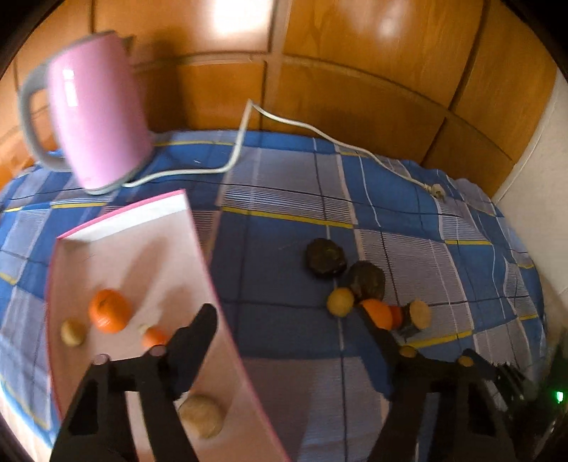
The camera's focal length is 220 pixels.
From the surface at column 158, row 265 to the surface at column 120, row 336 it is 3.2 inches.
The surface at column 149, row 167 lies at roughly 10.9 inches from the camera.
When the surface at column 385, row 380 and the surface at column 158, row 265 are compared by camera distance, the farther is the surface at column 158, row 265.
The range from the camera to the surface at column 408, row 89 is 11.1 inches.
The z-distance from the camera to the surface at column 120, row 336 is 5.7 inches.
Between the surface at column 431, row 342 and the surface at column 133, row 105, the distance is 18.9 inches.
